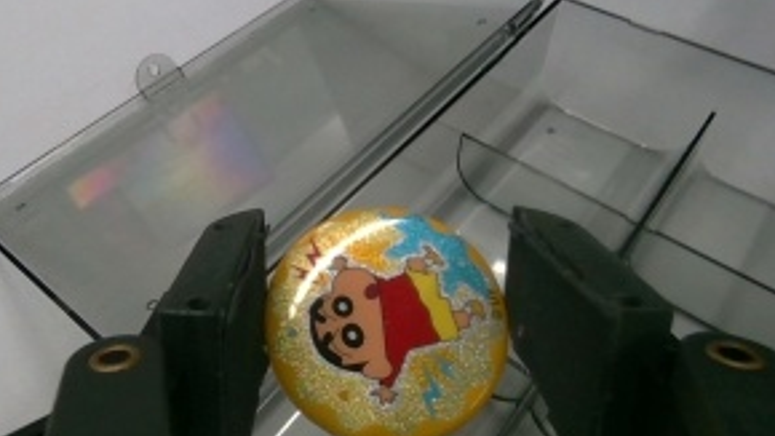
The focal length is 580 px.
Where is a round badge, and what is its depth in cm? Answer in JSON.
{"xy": [386, 308], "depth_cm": 9.0}
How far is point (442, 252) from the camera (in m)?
0.096
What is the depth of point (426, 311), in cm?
9.1
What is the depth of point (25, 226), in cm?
20.3
